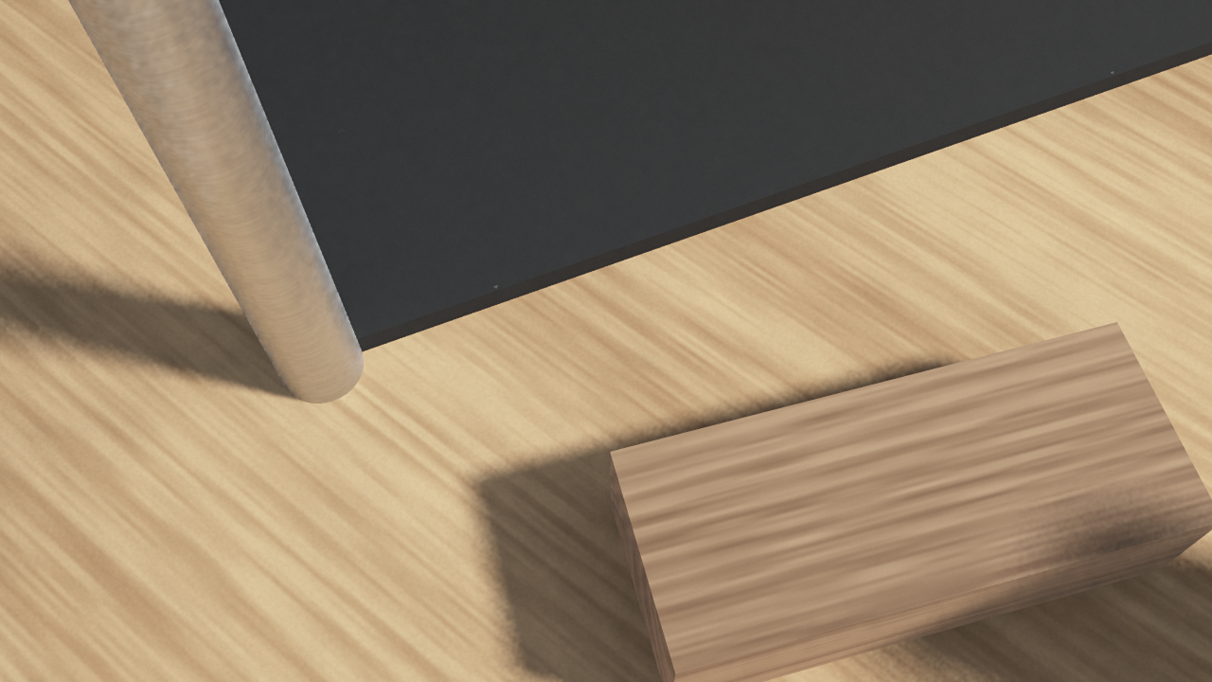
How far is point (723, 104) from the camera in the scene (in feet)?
0.90

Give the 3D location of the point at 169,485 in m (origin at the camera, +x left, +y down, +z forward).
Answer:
(0.085, 0.028, 0.238)

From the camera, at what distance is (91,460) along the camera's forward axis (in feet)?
0.79

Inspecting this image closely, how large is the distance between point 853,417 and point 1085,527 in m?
0.04

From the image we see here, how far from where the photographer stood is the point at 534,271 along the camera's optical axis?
253 millimetres

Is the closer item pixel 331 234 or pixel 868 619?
pixel 868 619

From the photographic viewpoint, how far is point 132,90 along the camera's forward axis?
161 mm

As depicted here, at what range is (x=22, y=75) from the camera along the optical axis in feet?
0.94

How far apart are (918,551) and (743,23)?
0.14m

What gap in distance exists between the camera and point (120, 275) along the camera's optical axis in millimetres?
261

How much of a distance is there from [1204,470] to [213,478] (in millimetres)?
193

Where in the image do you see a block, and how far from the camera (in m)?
(902,509), 0.206 m

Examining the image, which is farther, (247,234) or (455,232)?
(455,232)

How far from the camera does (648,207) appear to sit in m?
0.26

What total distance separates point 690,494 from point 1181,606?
0.315 ft

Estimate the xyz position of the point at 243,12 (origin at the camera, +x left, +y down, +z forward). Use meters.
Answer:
(0.085, -0.077, 0.287)

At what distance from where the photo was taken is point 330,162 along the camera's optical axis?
267 millimetres

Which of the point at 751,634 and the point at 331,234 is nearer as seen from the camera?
the point at 751,634
